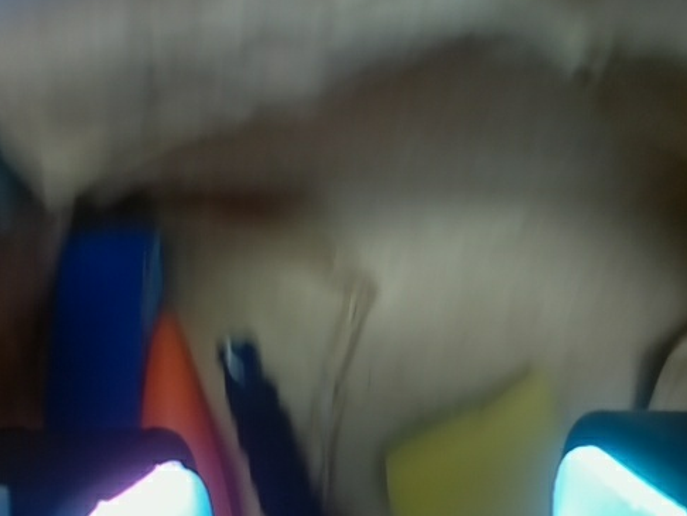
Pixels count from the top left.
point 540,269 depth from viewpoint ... 15.7 centimetres
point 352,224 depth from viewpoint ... 16.2 centimetres
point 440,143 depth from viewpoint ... 15.8 centimetres
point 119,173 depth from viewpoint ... 16.7 centimetres
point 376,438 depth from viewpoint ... 15.4 centimetres
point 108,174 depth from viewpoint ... 16.7 centimetres
